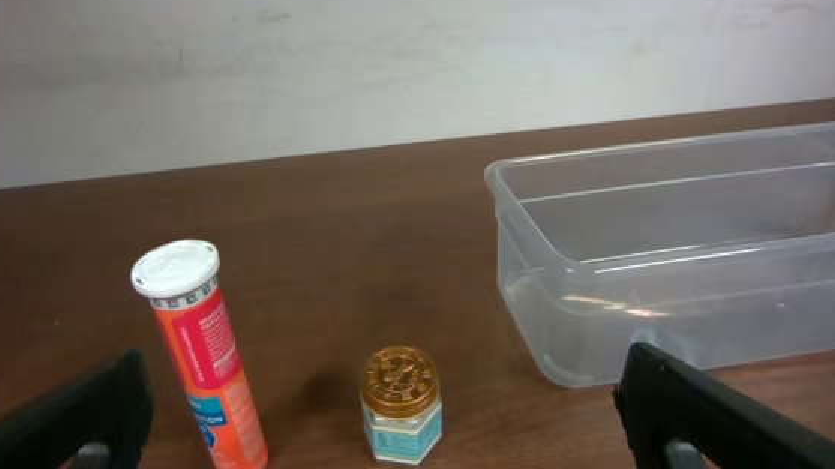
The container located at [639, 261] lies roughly 20.0 centimeters from the fingertips.
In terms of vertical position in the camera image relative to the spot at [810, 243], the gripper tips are further down.
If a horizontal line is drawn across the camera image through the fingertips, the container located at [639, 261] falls above it.
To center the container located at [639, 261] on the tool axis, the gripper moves 12.9 centimeters right and 6.5 centimeters down.
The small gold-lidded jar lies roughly 15.9 centimeters from the fingertips.
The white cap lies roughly 13.3 centimeters from the fingertips.
